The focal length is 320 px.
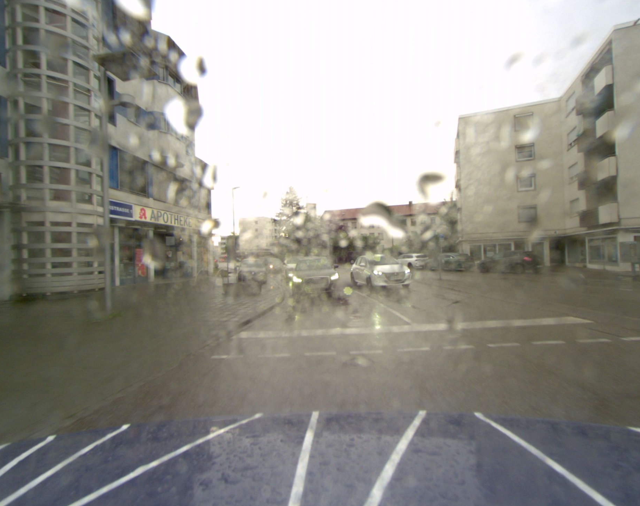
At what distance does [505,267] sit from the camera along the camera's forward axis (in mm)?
20687

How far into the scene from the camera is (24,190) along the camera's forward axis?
10420 mm

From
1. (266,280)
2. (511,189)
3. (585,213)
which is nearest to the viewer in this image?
(266,280)

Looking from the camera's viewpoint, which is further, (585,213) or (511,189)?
(511,189)

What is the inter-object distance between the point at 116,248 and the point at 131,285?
2.15 meters

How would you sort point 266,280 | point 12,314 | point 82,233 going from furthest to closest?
point 266,280 → point 82,233 → point 12,314

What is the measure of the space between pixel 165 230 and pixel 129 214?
124 inches

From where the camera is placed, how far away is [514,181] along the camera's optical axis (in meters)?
28.7

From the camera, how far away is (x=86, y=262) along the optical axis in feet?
37.2

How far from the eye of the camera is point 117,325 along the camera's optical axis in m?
7.43

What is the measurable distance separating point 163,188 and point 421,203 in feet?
194

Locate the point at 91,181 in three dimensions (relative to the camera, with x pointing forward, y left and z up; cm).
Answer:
(1323, 969, 303)

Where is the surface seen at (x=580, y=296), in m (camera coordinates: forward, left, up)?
(10.64, -8.64, -1.45)

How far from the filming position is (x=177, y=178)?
21.4 m

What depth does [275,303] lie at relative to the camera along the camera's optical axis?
1070 centimetres

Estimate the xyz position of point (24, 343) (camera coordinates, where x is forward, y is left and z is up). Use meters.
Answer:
(6.13, 5.81, -1.76)

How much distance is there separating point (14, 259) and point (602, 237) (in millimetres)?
31087

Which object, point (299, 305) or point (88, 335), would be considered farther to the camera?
point (299, 305)

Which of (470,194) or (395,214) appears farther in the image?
(395,214)

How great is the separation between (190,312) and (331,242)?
45122mm

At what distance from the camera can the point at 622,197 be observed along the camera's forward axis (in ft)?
61.7

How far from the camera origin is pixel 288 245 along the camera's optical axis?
219ft

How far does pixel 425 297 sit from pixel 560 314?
13.9 feet
